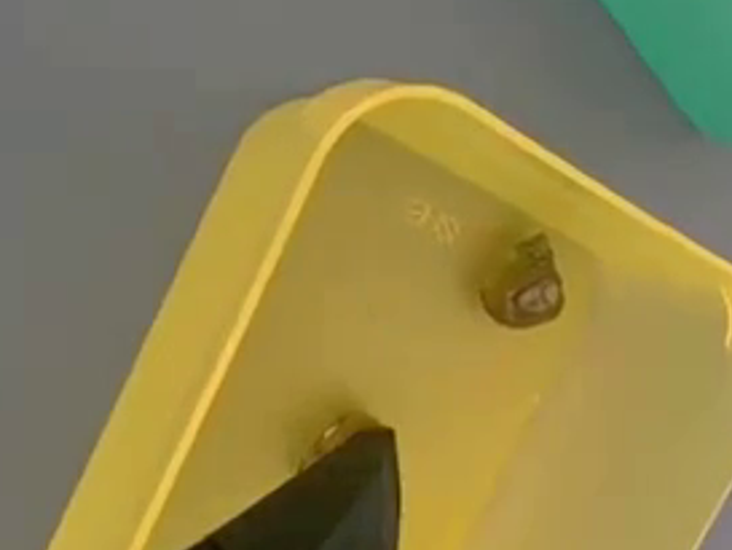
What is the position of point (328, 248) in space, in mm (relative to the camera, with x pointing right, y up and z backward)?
(-8, 6, -210)

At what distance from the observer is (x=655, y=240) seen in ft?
0.575

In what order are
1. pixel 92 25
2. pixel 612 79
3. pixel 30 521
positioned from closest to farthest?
pixel 92 25
pixel 30 521
pixel 612 79

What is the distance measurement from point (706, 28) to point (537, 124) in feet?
0.168

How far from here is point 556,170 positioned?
0.153 metres

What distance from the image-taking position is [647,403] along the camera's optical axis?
0.714 ft

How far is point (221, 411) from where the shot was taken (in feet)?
0.694

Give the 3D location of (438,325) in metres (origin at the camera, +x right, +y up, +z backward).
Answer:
(0.019, -0.013, -0.227)

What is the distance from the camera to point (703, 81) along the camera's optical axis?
208 mm

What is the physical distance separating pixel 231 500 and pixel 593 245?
11.1 centimetres

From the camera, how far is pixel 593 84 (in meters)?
0.225

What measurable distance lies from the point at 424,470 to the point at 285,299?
65 mm

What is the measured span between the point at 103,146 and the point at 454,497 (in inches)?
5.13

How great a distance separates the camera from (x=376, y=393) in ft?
0.742

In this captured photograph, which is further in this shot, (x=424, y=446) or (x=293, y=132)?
(x=424, y=446)

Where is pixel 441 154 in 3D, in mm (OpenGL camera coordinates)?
(18, 28, -206)

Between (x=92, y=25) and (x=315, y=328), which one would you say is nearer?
(x=92, y=25)

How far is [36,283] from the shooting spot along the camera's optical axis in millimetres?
191

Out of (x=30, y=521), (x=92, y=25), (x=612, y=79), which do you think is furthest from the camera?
(x=612, y=79)

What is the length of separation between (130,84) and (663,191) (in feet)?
0.471

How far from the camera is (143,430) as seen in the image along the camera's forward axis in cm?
16.9

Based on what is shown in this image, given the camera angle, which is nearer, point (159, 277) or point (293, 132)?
point (293, 132)
